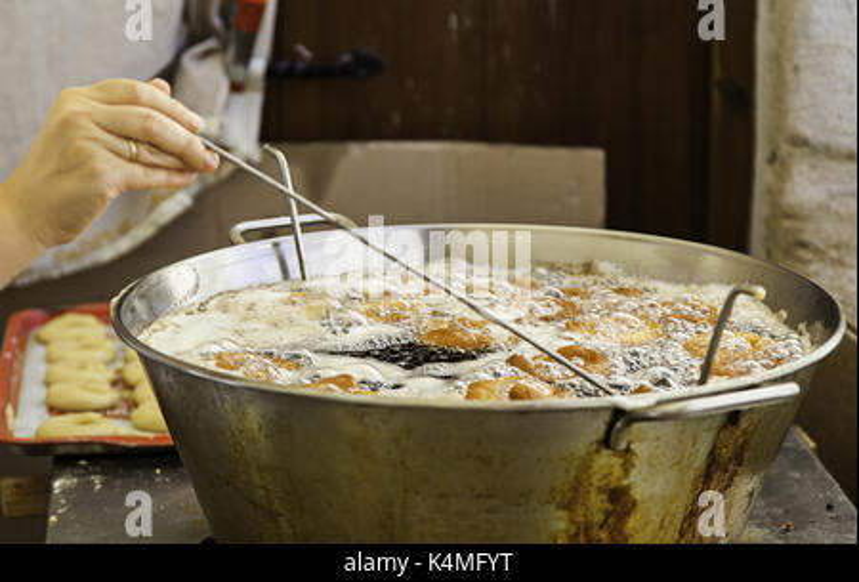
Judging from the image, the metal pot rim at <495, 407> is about 1.7 ft long.
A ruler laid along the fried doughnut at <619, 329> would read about 0.3 ft.
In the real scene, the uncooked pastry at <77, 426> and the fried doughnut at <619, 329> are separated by 2.2 ft, point to point.
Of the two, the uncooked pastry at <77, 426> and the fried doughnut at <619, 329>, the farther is the uncooked pastry.
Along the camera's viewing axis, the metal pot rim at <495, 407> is 3.5 ft out.
